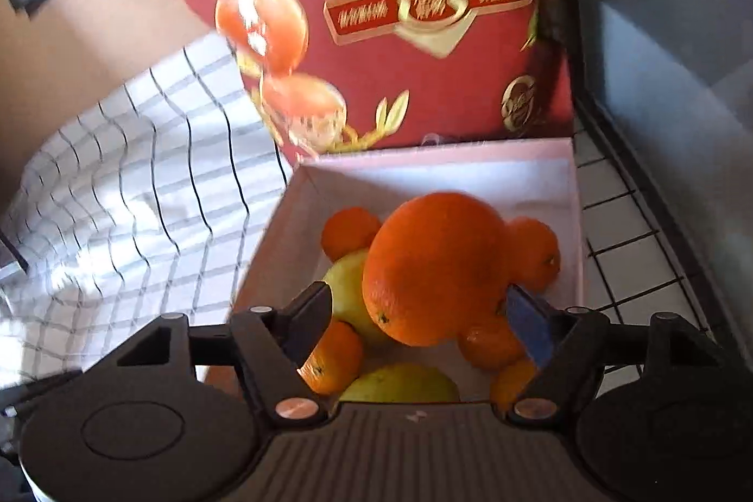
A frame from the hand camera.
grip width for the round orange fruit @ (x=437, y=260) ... 6.6 centimetres.
